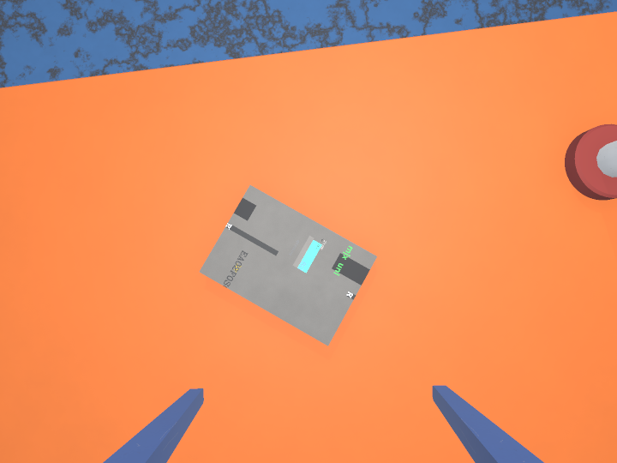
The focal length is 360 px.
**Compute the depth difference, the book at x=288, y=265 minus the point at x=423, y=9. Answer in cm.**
-98.6 cm.

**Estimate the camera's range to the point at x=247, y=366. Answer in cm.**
42.5 cm.

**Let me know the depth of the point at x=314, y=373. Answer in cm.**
42.5 cm.

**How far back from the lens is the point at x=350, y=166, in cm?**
44.4 cm.

